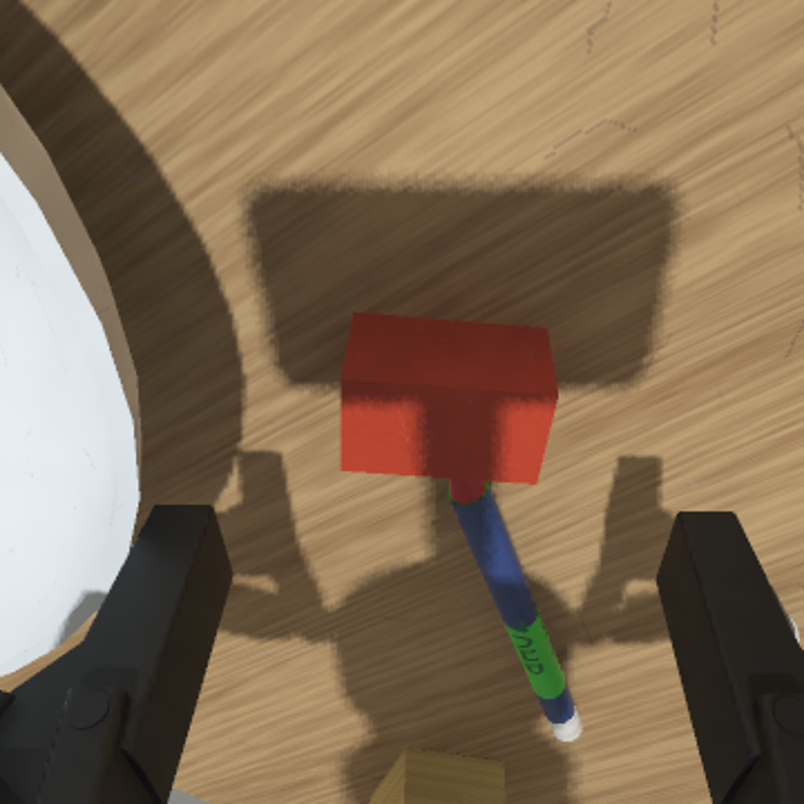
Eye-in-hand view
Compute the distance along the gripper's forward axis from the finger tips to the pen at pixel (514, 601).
2.9 cm
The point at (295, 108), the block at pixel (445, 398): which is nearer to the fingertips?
The block at pixel (445, 398)
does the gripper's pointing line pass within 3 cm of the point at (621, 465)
No
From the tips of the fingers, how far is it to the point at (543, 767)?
18.2 cm
